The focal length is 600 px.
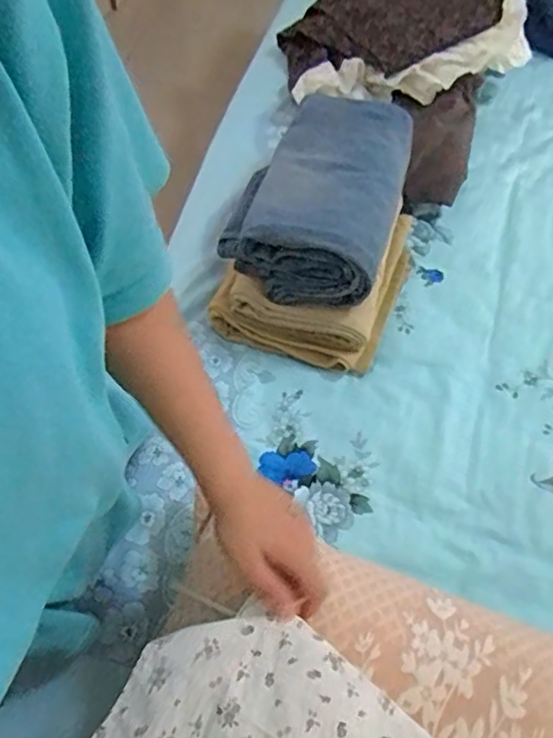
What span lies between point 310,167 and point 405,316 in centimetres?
24.8

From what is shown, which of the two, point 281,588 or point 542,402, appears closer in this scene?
point 281,588

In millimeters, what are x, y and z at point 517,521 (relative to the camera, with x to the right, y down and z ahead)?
(303, 192, 736)

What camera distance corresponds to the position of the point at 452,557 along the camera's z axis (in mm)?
719

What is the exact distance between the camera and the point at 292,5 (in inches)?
48.42

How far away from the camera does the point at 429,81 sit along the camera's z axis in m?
0.94

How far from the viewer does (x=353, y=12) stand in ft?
3.30

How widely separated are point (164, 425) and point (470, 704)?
0.33 m

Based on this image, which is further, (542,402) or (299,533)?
(542,402)

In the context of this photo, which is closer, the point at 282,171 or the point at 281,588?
the point at 281,588

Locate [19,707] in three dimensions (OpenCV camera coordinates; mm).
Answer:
(-249, 328, 573)

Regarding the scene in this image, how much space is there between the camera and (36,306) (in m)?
0.28

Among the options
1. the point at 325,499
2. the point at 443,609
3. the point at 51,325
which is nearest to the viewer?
the point at 51,325

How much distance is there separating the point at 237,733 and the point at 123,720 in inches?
3.31

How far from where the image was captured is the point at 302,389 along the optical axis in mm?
798

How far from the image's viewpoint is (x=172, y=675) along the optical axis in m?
0.42

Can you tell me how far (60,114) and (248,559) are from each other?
318 mm

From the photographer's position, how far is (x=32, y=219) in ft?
0.88

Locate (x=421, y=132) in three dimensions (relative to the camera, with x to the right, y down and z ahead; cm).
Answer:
(22.7, -36.7, 94.7)

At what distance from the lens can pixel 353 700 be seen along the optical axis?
16.02 inches

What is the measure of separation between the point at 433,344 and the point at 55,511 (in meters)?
0.62

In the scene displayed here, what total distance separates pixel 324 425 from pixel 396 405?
0.10m

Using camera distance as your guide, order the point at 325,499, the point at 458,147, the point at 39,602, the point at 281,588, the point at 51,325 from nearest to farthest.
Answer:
the point at 51,325 < the point at 39,602 < the point at 281,588 < the point at 325,499 < the point at 458,147
